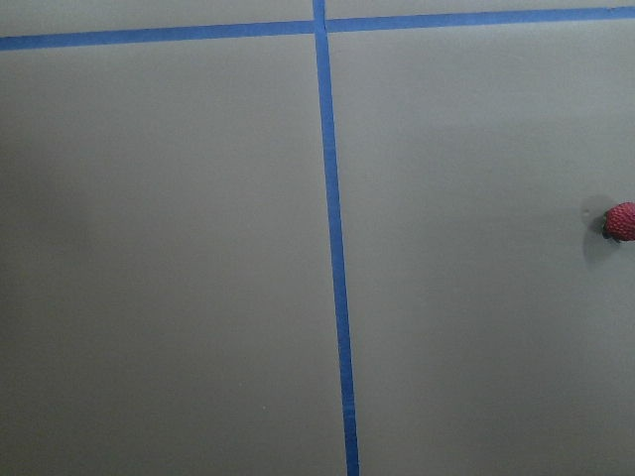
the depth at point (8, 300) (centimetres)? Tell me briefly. Roughly 34.8 centimetres.
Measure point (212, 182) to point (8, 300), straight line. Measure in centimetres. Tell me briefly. Just about 17.8 centimetres.
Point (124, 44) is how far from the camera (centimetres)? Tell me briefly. 34.4 centimetres from the camera.
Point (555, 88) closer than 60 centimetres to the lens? yes
